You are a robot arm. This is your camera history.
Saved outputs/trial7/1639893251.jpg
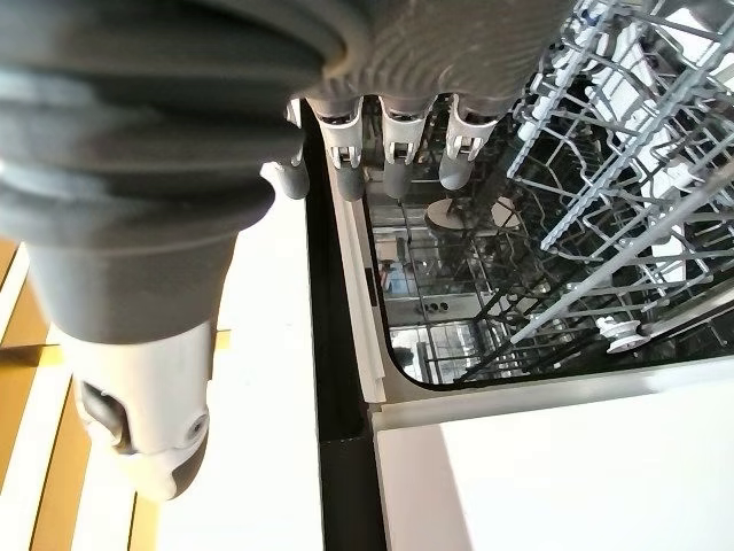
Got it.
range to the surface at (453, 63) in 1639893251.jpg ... 7.4 cm
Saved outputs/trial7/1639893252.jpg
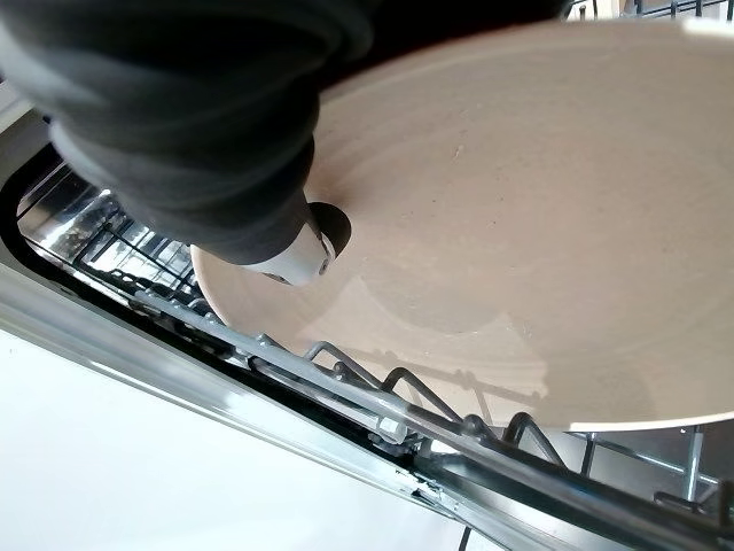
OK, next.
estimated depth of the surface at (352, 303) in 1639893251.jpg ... 21.8 cm
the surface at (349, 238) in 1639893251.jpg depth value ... 24.8 cm
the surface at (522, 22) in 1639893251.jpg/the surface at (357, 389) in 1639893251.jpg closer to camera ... the surface at (522, 22) in 1639893251.jpg
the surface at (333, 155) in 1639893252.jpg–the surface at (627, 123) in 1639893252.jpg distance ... 7.3 cm
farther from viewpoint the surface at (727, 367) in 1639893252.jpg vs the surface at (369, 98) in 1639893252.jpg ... the surface at (727, 367) in 1639893252.jpg
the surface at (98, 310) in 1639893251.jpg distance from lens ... 5.4 cm
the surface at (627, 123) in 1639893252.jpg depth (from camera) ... 8.4 cm
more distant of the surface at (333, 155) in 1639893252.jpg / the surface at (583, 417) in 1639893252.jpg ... the surface at (583, 417) in 1639893252.jpg
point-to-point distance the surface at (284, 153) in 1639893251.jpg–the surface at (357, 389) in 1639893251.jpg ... 16.1 cm
